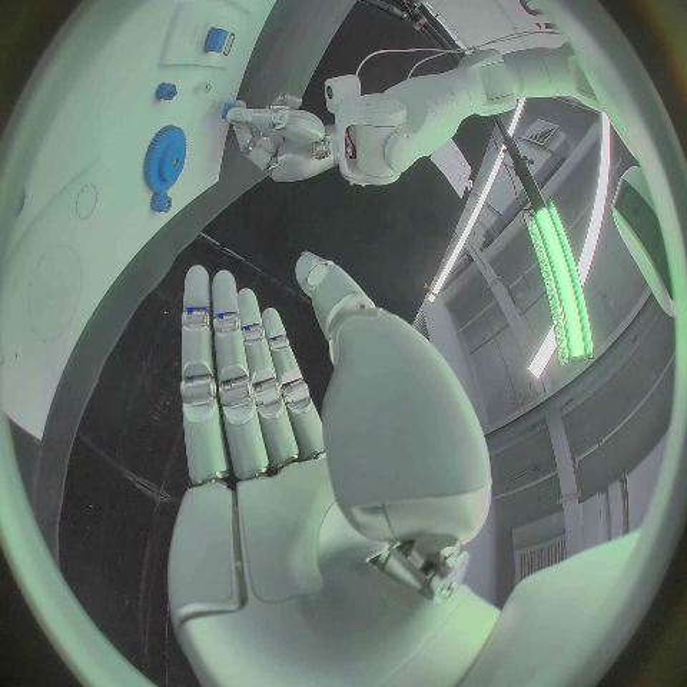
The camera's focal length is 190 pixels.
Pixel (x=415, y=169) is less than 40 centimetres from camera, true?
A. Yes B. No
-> B.
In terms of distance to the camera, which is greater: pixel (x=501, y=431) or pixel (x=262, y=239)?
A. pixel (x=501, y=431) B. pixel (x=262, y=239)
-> A.
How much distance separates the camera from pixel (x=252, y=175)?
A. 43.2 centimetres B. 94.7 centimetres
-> A.
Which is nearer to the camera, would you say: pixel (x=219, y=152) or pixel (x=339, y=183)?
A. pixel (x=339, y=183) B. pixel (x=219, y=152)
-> B.
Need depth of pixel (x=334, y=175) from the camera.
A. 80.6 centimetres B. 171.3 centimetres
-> A.
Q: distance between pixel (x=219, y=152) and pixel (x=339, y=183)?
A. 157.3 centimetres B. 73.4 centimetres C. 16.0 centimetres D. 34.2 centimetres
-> B.
